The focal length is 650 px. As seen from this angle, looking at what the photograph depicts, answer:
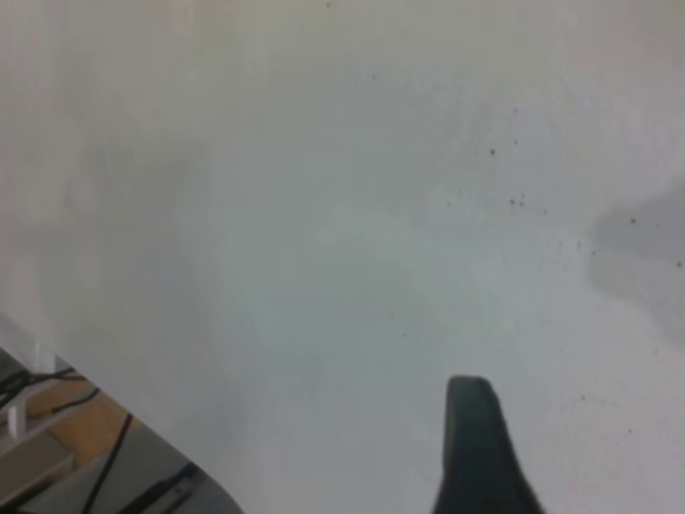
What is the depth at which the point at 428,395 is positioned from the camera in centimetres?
23.7

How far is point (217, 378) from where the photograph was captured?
0.982 feet

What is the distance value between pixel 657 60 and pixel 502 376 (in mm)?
107

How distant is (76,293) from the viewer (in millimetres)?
336

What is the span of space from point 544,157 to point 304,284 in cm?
10.4

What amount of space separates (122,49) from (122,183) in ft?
0.189

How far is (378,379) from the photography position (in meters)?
0.248

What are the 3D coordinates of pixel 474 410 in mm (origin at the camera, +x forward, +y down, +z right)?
(108, 24, 23)

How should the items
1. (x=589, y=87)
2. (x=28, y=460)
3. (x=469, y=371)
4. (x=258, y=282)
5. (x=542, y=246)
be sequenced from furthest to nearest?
(x=28, y=460) → (x=258, y=282) → (x=469, y=371) → (x=542, y=246) → (x=589, y=87)

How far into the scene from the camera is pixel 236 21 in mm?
227

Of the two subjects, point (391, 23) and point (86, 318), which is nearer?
point (391, 23)

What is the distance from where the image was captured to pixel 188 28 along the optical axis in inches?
9.39

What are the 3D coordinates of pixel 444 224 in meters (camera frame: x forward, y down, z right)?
(0.210, -0.012, 0.035)

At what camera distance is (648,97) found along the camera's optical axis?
167 mm

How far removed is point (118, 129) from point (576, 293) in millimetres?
195

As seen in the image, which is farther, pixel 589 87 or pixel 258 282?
pixel 258 282

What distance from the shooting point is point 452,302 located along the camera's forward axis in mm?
218

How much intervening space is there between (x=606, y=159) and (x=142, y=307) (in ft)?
0.714

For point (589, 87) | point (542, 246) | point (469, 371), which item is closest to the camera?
point (589, 87)

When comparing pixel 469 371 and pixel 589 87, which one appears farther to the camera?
pixel 469 371

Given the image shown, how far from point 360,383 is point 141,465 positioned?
72.1cm

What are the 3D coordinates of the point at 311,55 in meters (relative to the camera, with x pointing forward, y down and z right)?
(0.215, -0.068, -0.008)

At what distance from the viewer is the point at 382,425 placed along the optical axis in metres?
0.254
